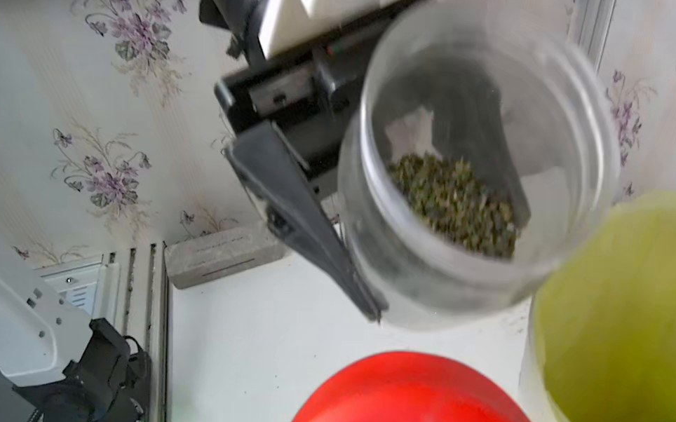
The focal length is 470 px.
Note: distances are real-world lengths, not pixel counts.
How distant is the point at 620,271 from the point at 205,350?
517 mm

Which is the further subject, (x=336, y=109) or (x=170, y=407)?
(x=170, y=407)

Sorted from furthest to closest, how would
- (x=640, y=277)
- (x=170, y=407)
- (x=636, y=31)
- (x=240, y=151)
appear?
(x=636, y=31)
(x=170, y=407)
(x=640, y=277)
(x=240, y=151)

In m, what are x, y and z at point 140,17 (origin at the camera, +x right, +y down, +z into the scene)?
(-0.231, -0.213, 0.648)

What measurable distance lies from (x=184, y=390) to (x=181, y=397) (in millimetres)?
10

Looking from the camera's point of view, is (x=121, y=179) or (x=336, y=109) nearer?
(x=336, y=109)

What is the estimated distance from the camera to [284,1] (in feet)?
0.53

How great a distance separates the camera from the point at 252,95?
19.7cm

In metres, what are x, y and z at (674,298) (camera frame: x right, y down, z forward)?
(0.266, 0.063, 0.331)

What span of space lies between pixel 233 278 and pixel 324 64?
586 mm

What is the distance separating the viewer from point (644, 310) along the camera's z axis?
34.1 centimetres

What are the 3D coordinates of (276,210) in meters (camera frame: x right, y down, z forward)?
(-0.022, 0.001, 0.186)

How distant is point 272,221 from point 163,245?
664 mm

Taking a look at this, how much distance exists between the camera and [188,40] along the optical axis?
0.67 metres

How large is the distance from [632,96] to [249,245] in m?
0.63

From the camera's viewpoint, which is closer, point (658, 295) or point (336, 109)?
point (336, 109)

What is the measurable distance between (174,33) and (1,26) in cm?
17.8

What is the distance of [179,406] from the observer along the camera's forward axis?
23.01 inches

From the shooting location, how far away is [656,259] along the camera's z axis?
321mm

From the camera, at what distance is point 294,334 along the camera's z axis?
2.124ft

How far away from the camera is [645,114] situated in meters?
0.68

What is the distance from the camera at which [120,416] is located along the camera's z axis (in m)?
0.53

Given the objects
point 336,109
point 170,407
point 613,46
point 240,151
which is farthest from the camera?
point 613,46
